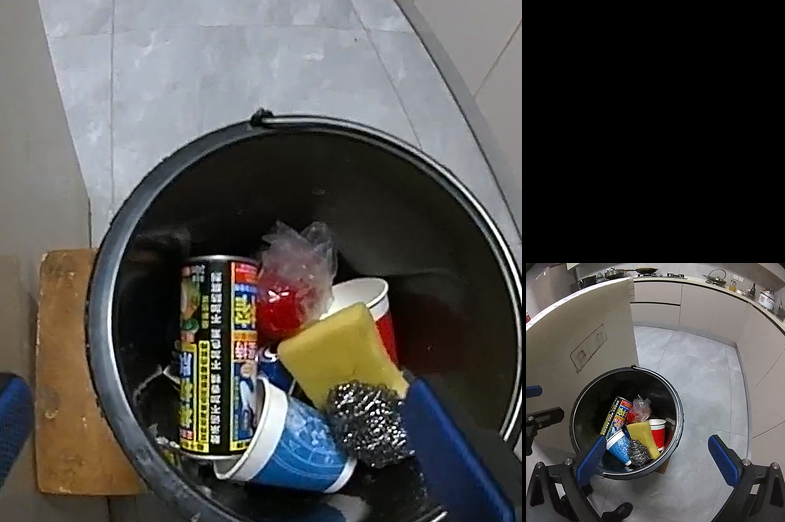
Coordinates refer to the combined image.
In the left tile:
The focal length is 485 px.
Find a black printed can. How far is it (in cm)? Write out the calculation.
Position in the image: (215, 356)
Edge pixels: (218, 255), (218, 461)
Size in pixels = 461 − 255 = 206 px
Real size ≈ 13.3 cm
Depth = focal length × real size / size in pixels = 485 × 13.3 / 206 = 31.3 cm
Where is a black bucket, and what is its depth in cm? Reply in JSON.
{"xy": [515, 277], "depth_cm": 23.9}
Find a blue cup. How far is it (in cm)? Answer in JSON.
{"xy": [290, 439], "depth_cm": 29.2}
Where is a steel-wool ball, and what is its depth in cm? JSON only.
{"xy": [365, 423], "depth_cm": 28.6}
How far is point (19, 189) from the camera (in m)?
0.474
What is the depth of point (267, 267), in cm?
32.5
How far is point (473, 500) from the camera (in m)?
0.071
